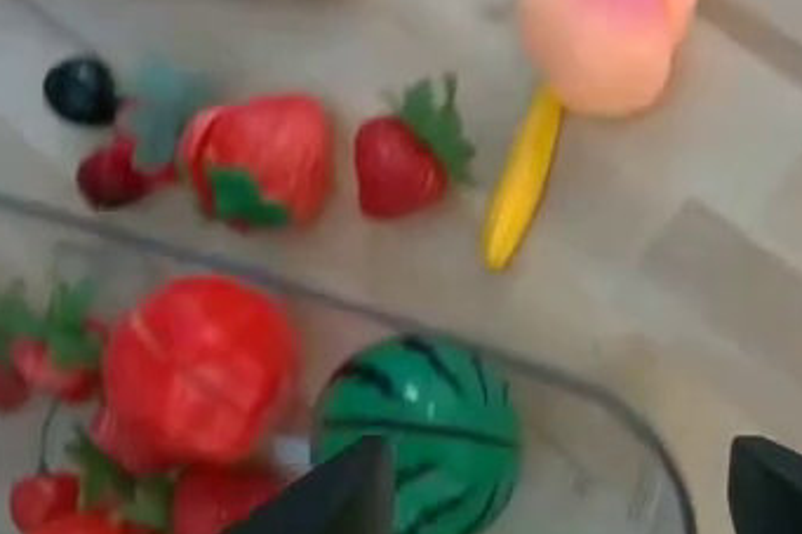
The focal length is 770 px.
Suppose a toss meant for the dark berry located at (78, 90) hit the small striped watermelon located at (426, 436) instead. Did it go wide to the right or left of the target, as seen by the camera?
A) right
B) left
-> A
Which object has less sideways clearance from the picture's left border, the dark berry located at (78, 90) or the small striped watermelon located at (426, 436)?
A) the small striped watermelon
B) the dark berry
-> B
